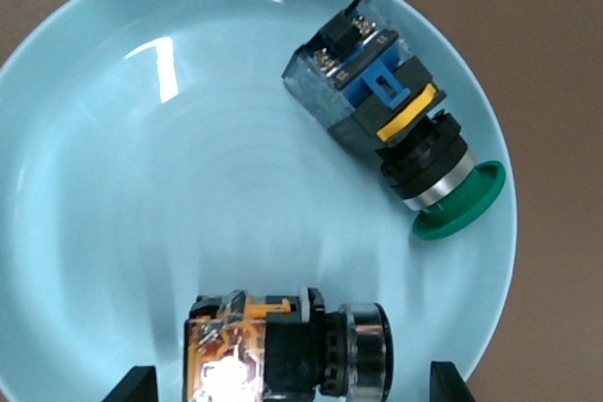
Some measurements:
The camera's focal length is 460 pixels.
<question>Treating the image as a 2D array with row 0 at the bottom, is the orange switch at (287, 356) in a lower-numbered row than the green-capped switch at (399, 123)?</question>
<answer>Yes.</answer>
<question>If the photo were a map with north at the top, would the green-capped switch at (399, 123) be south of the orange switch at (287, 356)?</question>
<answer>No.</answer>
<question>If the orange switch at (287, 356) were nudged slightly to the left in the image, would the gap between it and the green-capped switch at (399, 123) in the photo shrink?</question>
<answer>No.</answer>
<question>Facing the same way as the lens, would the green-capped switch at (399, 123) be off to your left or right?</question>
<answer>Right.</answer>
